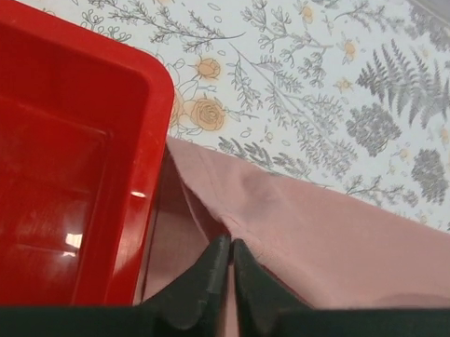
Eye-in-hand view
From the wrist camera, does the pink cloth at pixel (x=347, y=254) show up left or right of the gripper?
Right!
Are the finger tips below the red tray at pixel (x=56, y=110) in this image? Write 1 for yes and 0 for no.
1.
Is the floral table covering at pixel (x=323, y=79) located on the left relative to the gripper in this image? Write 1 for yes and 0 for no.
0
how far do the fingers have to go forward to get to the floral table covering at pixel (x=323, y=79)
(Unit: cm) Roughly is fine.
I'd say 23 centimetres.
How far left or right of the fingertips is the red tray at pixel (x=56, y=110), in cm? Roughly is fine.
Something like 11 centimetres to the left.
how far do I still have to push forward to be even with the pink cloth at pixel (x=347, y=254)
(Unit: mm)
Still 85 millimetres.
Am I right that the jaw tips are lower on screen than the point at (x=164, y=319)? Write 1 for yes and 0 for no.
0.
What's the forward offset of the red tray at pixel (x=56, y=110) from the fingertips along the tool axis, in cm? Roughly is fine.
The red tray at pixel (x=56, y=110) is 10 centimetres ahead.
